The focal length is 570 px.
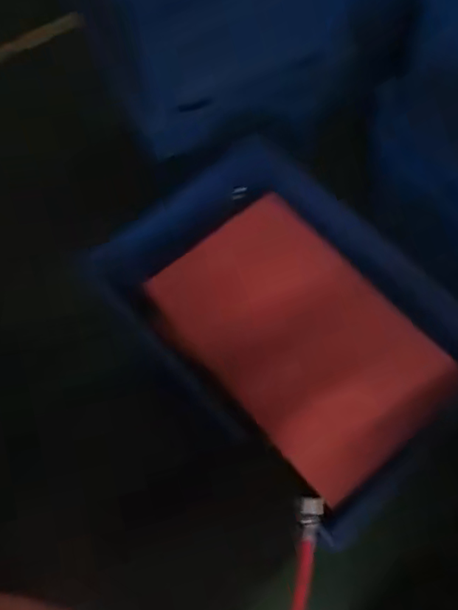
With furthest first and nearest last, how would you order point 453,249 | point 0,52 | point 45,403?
point 0,52 > point 453,249 > point 45,403

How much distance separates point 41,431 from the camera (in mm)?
761

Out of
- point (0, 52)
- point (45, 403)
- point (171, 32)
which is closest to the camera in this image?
point (45, 403)

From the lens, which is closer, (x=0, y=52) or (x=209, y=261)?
(x=209, y=261)

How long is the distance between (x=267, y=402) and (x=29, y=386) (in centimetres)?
33.4

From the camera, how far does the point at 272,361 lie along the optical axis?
2.726 ft

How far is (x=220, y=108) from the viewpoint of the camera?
1.005 m

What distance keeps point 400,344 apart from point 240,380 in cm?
23.7

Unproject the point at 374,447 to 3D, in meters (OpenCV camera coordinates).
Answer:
(0.208, 0.204, 0.807)

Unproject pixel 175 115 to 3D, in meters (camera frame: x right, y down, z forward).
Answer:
(-0.097, -0.342, 1.023)

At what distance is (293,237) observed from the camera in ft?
2.796

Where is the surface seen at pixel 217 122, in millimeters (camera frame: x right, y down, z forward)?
(-21, -330, 1023)

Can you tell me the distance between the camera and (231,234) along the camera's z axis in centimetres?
91.2

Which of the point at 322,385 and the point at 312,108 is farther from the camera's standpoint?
the point at 312,108

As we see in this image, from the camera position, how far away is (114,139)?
42.77 inches

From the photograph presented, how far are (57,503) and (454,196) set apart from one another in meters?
0.712

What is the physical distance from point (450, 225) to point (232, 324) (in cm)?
35.9

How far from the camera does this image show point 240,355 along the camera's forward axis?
2.740 ft

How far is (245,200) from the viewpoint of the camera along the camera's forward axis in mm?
1017

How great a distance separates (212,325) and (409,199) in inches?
14.24

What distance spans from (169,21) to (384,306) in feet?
1.871

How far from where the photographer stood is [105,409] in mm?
775

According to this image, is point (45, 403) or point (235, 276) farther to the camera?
point (235, 276)
